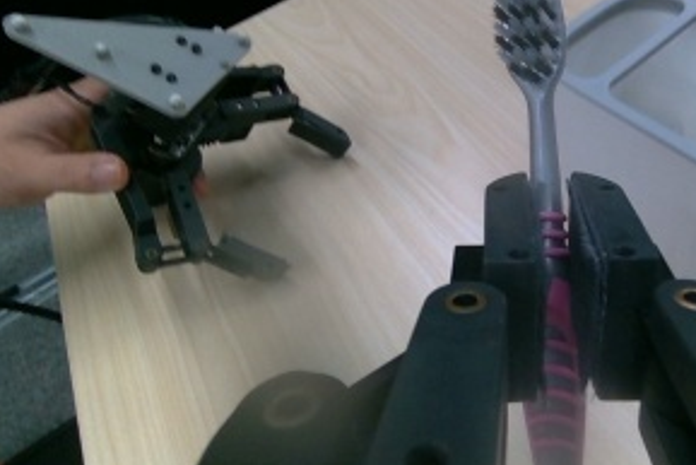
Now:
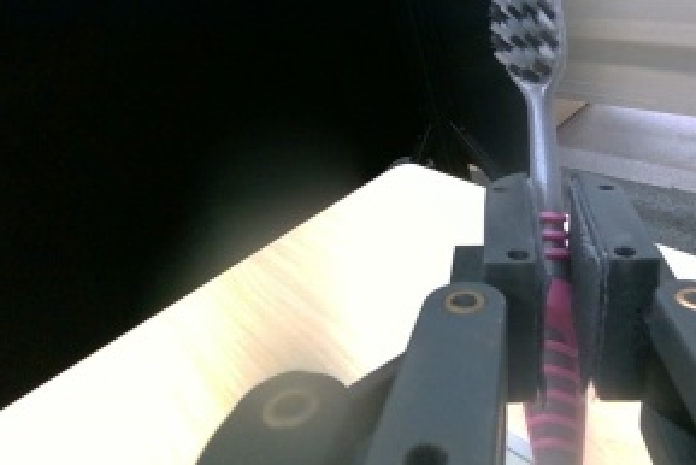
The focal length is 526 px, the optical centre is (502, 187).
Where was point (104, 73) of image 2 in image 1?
out of view
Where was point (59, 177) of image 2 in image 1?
out of view
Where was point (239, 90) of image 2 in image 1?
out of view
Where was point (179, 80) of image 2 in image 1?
out of view
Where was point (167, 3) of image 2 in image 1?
out of view
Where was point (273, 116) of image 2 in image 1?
out of view
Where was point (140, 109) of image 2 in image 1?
out of view
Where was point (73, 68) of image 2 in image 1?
out of view
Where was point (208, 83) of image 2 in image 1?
out of view
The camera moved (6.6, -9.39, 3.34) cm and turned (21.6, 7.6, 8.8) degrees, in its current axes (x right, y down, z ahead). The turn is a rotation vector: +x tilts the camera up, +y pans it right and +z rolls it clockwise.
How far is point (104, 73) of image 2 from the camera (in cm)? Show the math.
Same point in image 1: out of view, so can't triangulate
Estimated depth: about 105.3 cm
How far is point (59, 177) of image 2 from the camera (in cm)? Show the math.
Same point in image 1: out of view, so can't triangulate
Estimated depth: about 103.1 cm
